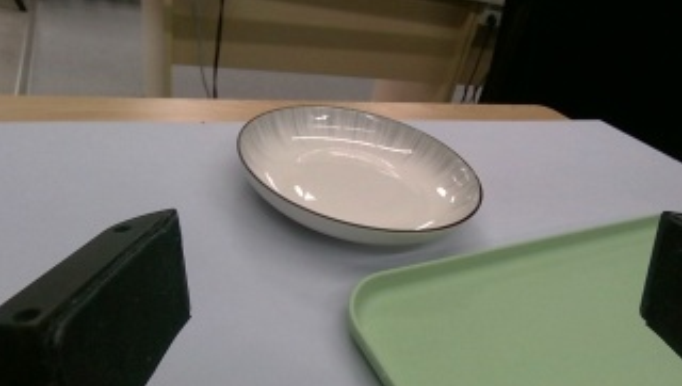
For the surface at x=299, y=169 versus the surface at x=474, y=33, closer to the camera is the surface at x=299, y=169.
Comparing how far the surface at x=359, y=88 and the surface at x=591, y=178 are from the camera, the farther is the surface at x=359, y=88.
The distance separating the surface at x=248, y=90 and the surface at x=591, y=178 is roughly 5ft.
The z-distance from the camera to the surface at x=248, y=90 is 6ft.
The 3D distance between the surface at x=299, y=169 and the surface at x=474, y=33 comes to 6ft.
Between the surface at x=24, y=146 and the surface at x=371, y=9, the more distant from the lens is the surface at x=371, y=9.
